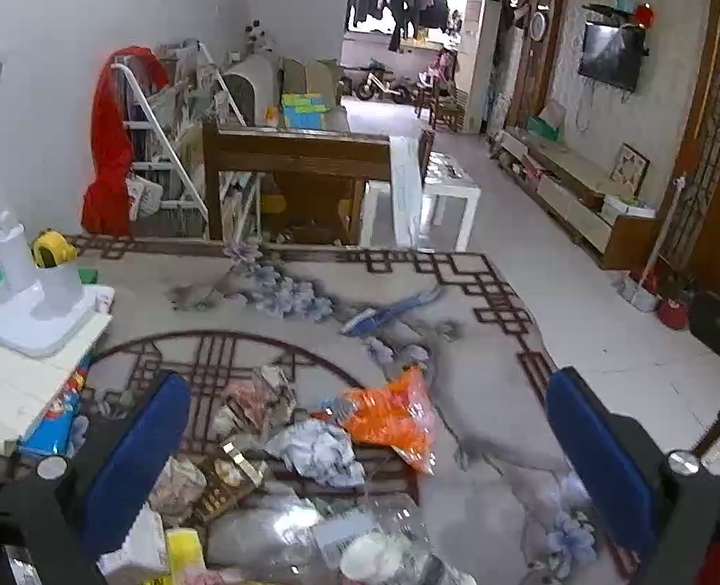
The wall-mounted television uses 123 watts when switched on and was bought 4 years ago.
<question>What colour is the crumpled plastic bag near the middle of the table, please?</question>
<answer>Bright orange.</answer>
<question>between the patterned table located at (x=487, y=443) and the point at (x=437, y=268) which is further from camera</question>
<answer>The point at (x=437, y=268)</answer>
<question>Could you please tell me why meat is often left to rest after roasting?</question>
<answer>Resting lets the juices settle back through the meat, so it stays moist when sliced.</answer>
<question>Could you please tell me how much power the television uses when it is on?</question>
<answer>123 watts.</answer>
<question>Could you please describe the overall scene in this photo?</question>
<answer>The photo shows a home interior seen over a table with a floral and lattice design, with crumpled paper, plastic and other litter on it. Beyond it are a shelf of books, a small white table and a long low cabinet beneath a wall-mounted television. Clothes are hanging at the far end of the room, near a small bike.</answer>
<question>I want to know how far the point at (x=526, y=84) is from the camera. Answer in centimetres. A rough figure will do.</question>
<answer>376 cm</answer>
<question>Need to know the nearer one: the point at (x=193, y=456) or the point at (x=133, y=138).</question>
<answer>The point at (x=193, y=456)</answer>
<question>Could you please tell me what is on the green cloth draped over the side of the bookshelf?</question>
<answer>The draped cloth is red, not green.</answer>
